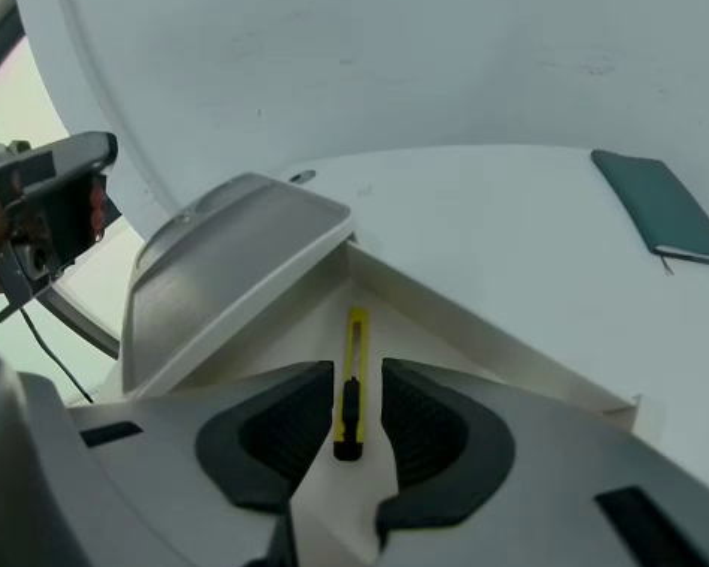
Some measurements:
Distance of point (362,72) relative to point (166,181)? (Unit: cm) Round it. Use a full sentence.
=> A string stretched from point (166,181) to point (362,72) would measure 55 centimeters.
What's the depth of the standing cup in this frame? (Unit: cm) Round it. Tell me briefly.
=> I can't find the standing cup in this picture.
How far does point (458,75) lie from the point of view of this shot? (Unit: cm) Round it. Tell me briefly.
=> Looking through the camera, point (458,75) is about 46 centimeters away.
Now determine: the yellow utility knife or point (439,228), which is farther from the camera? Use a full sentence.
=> Of the yellow utility knife and point (439,228), the one farther from the camera is point (439,228).
